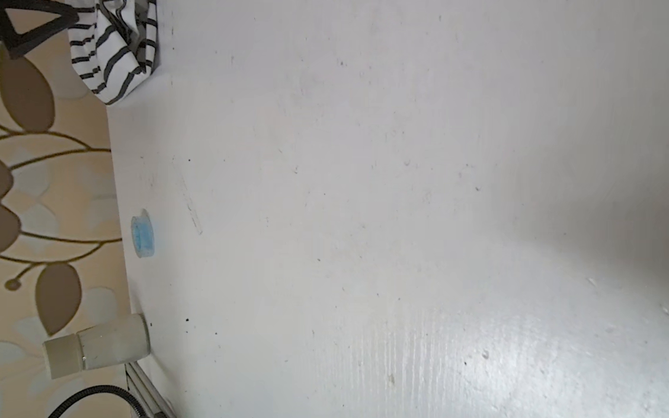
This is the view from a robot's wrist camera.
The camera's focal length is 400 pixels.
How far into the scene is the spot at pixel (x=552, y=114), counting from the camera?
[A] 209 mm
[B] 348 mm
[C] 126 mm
C
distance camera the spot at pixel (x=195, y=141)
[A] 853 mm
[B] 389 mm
B
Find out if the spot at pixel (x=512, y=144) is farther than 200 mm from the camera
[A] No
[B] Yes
A
